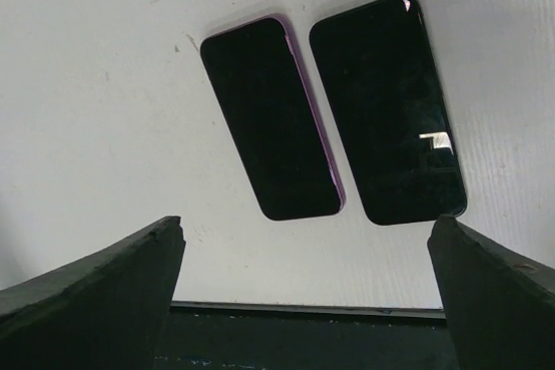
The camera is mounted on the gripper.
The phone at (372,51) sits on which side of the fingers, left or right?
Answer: Right.
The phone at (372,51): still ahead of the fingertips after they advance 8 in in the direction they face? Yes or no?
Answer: No.
